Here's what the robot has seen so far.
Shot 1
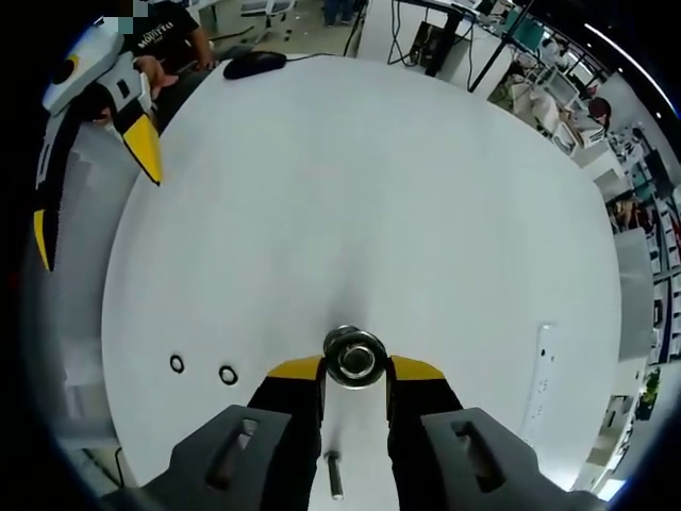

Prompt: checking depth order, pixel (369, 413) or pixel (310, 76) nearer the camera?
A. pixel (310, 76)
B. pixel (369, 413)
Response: B.

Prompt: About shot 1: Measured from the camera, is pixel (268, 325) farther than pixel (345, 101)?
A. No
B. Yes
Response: A.

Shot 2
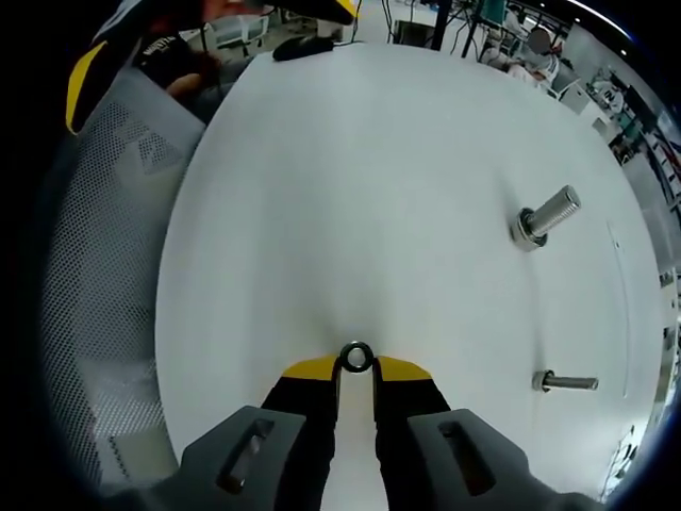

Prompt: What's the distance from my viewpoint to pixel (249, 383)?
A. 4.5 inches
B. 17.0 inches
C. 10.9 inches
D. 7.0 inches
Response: A.

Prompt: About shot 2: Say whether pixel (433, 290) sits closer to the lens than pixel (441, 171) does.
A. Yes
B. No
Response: A.

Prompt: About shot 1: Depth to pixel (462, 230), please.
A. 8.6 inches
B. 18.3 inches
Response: A.

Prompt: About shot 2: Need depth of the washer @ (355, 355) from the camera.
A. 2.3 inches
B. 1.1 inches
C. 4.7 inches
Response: C.

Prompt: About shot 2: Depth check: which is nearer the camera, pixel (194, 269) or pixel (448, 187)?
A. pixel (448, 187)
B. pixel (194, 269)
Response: B.

